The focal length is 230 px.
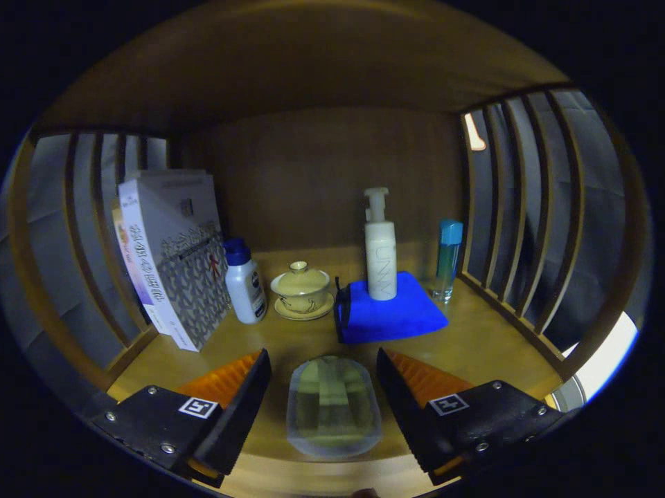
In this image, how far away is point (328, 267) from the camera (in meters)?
0.399

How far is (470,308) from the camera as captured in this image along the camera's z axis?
11.40 inches

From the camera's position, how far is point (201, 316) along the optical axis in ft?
0.818

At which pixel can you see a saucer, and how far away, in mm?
[307,317], 288 mm

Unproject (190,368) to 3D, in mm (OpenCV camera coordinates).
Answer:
(-168, 162, 194)

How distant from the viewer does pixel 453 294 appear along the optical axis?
0.337m

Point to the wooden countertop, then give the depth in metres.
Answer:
(480, 346), 0.207 metres

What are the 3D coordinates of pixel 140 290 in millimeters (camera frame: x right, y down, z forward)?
(-260, 61, 221)

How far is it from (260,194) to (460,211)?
358 mm

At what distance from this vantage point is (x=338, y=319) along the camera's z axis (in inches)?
11.09

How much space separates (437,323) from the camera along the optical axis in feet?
0.819

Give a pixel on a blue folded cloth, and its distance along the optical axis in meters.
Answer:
[390,314], 0.278 meters

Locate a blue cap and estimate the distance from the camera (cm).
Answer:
(237, 251), 26.4 cm

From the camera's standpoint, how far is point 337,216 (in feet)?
1.221

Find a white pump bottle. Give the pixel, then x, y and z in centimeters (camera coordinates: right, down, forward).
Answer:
[380,252], at (6.6, 0.5, 30.5)

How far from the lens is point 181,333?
21.1 centimetres

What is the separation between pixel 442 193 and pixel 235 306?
39.1cm

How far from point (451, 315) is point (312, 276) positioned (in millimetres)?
212

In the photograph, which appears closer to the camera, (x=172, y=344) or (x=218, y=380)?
(x=218, y=380)

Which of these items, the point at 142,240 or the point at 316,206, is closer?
the point at 142,240

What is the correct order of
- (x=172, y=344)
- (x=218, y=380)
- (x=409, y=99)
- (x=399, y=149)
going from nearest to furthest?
(x=218, y=380)
(x=172, y=344)
(x=409, y=99)
(x=399, y=149)

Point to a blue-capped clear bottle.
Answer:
[448,260]

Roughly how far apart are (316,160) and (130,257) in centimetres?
32.0
